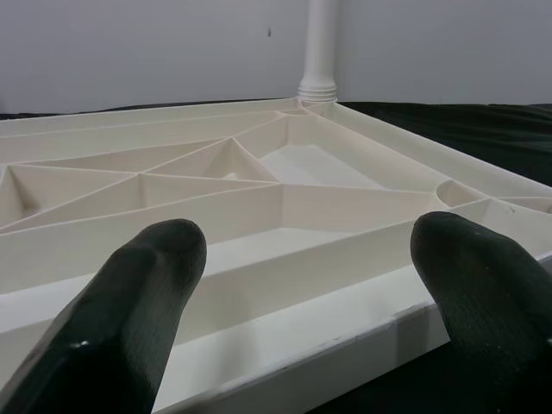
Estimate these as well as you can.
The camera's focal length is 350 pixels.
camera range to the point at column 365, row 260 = 16 cm
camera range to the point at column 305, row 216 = 21 cm
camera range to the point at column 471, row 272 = 7 cm
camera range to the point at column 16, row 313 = 14 cm
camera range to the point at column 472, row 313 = 7 cm
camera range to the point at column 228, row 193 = 19 cm
